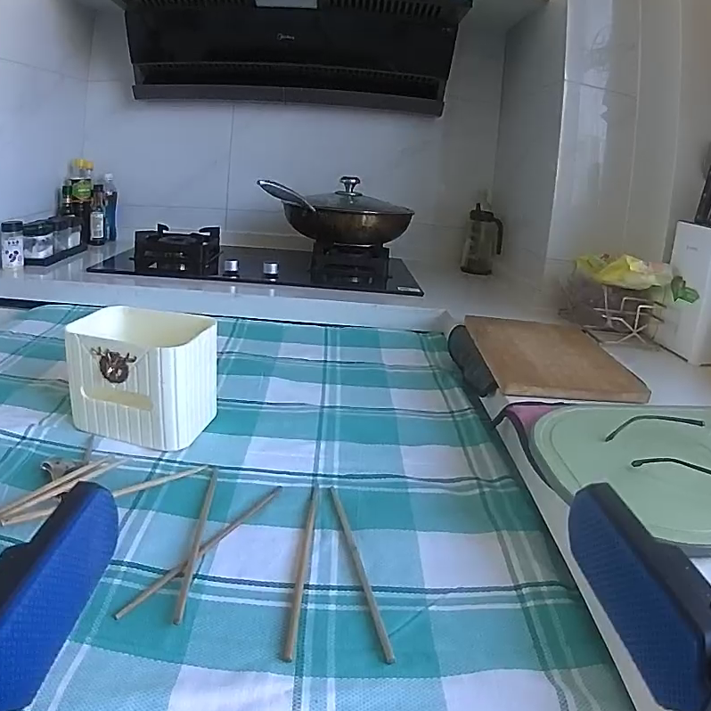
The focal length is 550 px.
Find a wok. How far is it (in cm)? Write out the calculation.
Pixel: (342, 218)
Opposite edges: (284, 211), (412, 211)
Apparent size = 412 - 284 = 128 px
True size: about 30.0 cm
Distance = focal length * true size / apparent size = 550 * 30.0 / 128 = 128.9 cm
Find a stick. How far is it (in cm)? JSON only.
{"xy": [357, 564], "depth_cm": 43.3}
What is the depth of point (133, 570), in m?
0.393
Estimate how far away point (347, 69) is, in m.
1.349
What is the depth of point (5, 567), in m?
0.077
